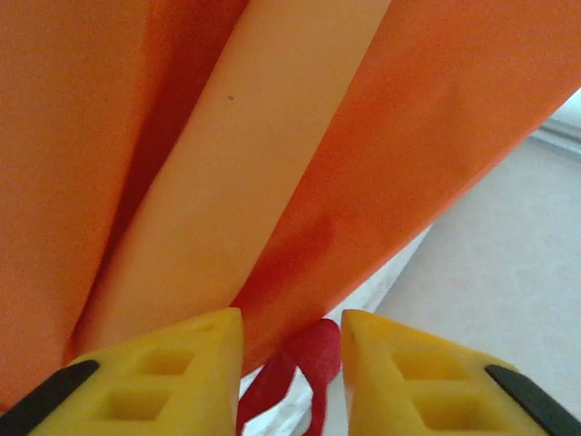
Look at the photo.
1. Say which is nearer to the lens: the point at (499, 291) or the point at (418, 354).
The point at (418, 354).
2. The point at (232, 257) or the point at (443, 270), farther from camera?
The point at (443, 270).
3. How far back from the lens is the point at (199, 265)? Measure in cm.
8.3 centimetres.
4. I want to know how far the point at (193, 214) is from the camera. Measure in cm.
7.8 centimetres.
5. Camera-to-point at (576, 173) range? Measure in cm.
54.2 centimetres.
